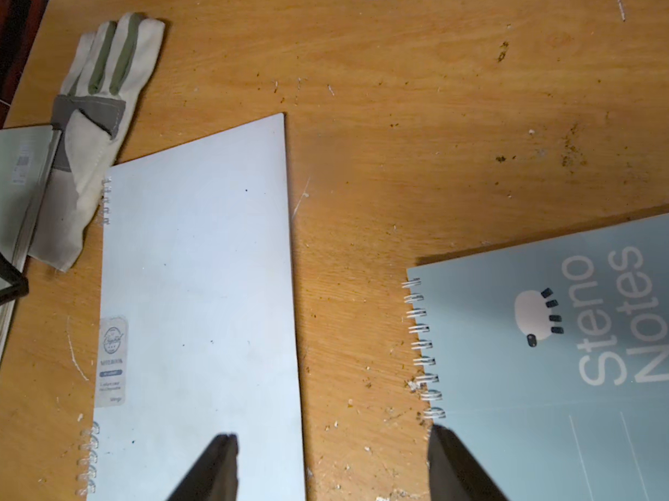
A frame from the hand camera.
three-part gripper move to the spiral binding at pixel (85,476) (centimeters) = left: 18.5, down: 19.1 and forward: 11.6
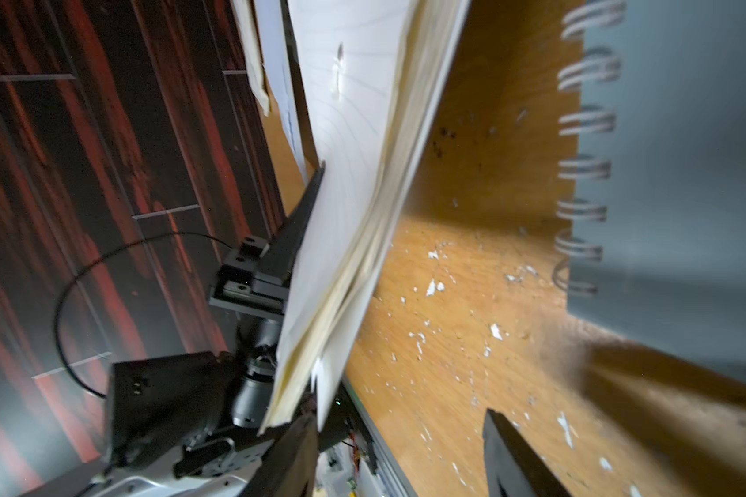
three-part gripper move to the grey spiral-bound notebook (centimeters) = right: 5.6, up: 6.5 and back: 1.0
